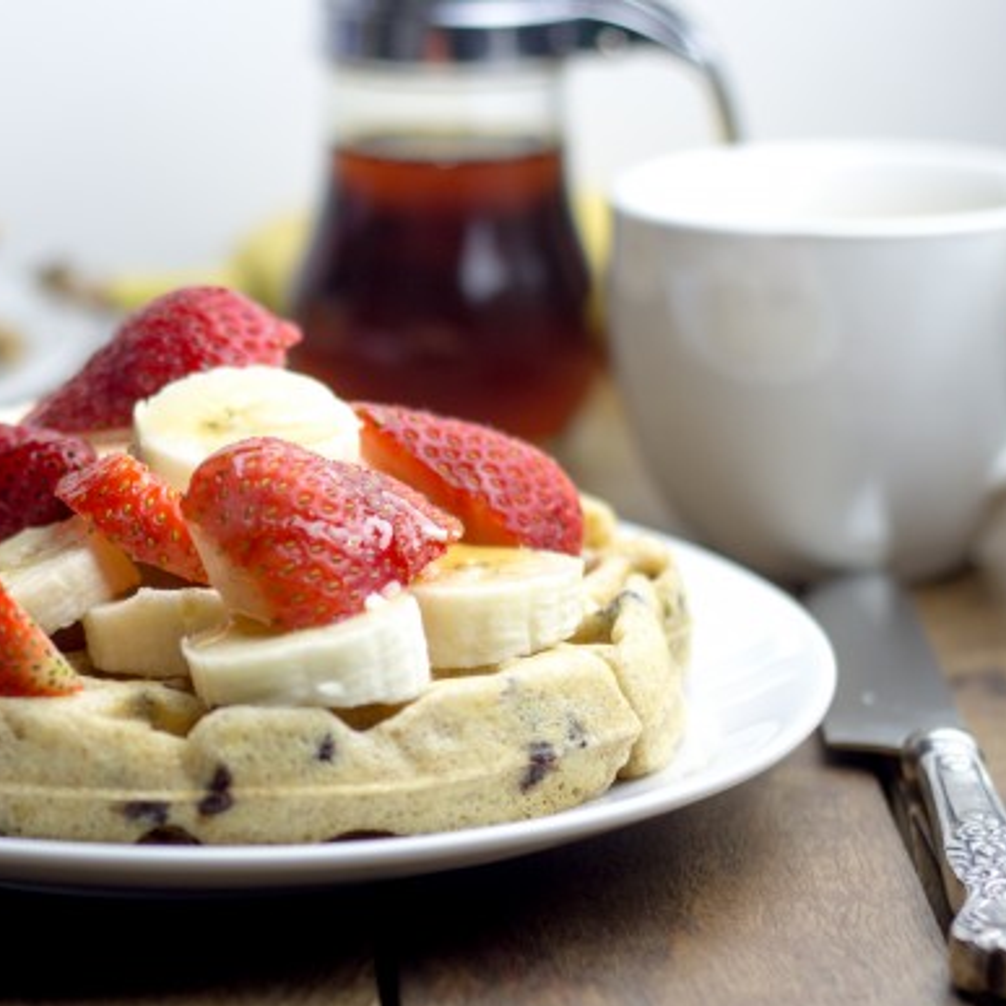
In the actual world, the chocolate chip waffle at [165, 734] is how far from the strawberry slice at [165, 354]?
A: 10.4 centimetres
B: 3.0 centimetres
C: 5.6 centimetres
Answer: A
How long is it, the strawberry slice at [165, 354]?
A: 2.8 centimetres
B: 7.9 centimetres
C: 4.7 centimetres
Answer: C
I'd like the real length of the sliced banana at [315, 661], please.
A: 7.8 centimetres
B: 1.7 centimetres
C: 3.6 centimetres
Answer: C
